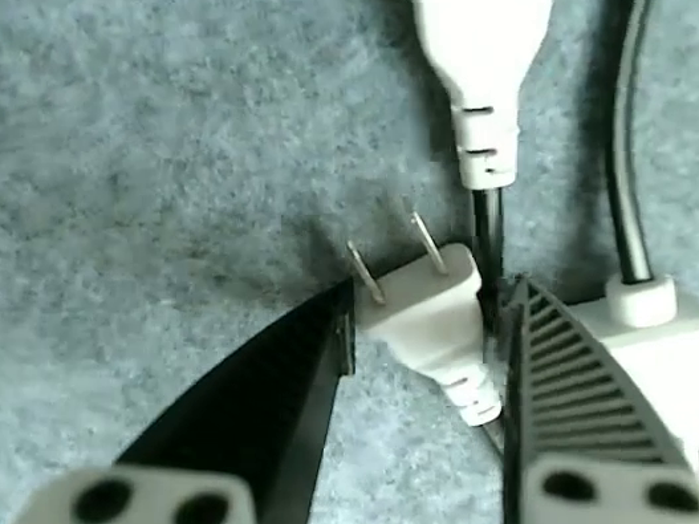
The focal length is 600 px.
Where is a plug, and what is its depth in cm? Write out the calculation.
Location: (421, 295)
Edges: (365, 333), (481, 314)
Size in the image = sqrt((481 - 365)^2 + (333 - 314)^2) = 118 px
Real size: about 2.2 cm
Depth = focal length * real size / size in the image = 600 * 2.2 / 118 = 11.2 cm
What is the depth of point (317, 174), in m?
0.108
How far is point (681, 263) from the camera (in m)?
0.118
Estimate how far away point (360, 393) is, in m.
0.129
